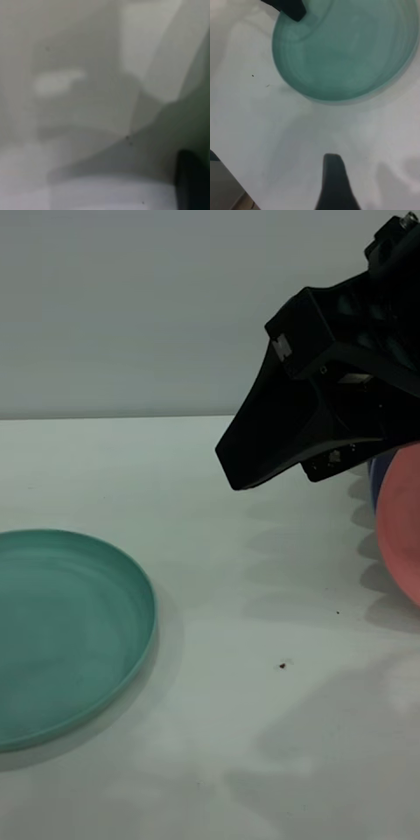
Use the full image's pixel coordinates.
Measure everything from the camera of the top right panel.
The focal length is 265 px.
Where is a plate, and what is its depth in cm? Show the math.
Location: (346, 48)
Edges: (272, 50), (414, 50)
Apparent size = 414 - 272 = 142 px
Real size: about 18.9 cm
Depth = focal length * real size / apparent size = 265 * 18.9 / 142 = 35.3 cm
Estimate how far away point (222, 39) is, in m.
0.47
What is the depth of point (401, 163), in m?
0.31
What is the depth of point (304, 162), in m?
0.36
